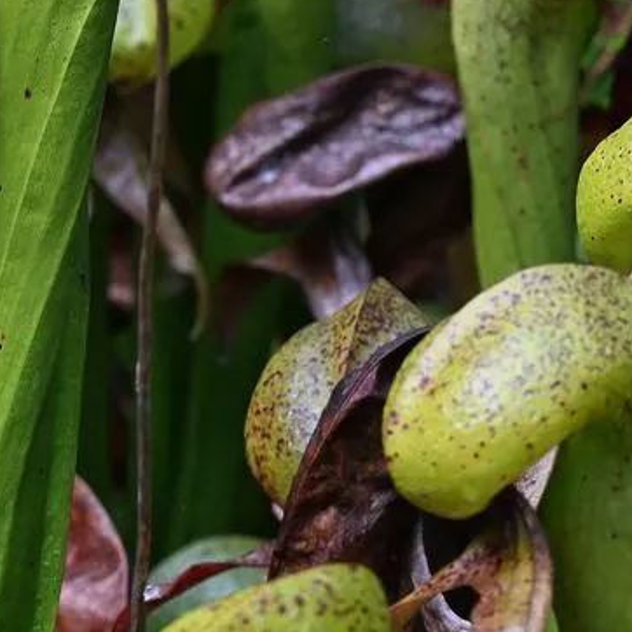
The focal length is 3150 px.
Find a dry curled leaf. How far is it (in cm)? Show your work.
Pixel: (350, 480)
Opposite edges: (329, 561), (381, 344)
Apparent size = sqrt((381 - 329)^2 + (561 - 344)^2) = 223 px
True size ≈ 5.0 cm
Depth = focal length * true size / apparent size = 3150 * 5.0 / 223 = 70.6 cm
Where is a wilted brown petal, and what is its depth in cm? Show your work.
Pixel: (330, 140)
Opposite edges: (208, 185), (456, 91)
Apparent size = sqrt((456 - 208)^2 + (185 - 91)^2) = 265 px
True size ≈ 7.3 cm
Depth = focal length * true size / apparent size = 3150 * 7.3 / 265 = 86.8 cm
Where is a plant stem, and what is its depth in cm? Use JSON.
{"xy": [149, 273], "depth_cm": 71.7}
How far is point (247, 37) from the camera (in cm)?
92.8
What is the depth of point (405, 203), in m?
0.881
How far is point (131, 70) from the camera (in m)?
0.846
